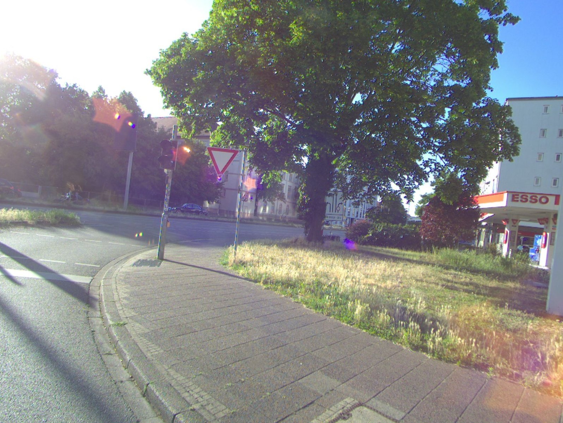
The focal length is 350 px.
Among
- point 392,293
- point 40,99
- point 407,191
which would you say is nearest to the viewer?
point 392,293

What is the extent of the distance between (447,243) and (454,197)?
4298mm

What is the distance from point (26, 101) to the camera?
51.3 metres

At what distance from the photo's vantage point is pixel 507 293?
323 inches

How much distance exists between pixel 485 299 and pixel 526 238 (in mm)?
48908

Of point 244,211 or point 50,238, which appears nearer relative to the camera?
point 50,238

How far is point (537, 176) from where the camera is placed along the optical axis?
41.3 metres

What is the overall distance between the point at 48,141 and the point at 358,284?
46.0 metres

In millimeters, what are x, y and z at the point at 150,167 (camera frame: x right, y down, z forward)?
(-16416, -5342, 43917)

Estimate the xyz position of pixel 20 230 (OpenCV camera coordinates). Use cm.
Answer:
(-873, 63, 1166)

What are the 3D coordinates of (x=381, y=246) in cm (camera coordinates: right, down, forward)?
(619, 205, 2134)

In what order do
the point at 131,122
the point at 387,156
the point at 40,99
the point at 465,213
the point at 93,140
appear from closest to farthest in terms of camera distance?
the point at 387,156 < the point at 465,213 < the point at 131,122 < the point at 93,140 < the point at 40,99

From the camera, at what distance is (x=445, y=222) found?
1725cm

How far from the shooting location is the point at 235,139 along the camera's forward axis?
34.9 ft

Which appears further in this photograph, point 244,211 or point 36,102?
point 244,211

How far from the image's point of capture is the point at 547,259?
887 inches

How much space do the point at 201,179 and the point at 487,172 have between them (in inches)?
1700

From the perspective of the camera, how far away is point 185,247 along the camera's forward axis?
12.6 metres

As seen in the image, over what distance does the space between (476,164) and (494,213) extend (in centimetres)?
2080

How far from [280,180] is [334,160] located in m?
3.68

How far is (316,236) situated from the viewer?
16949 mm

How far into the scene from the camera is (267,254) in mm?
11069

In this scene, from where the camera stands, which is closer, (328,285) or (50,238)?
(328,285)
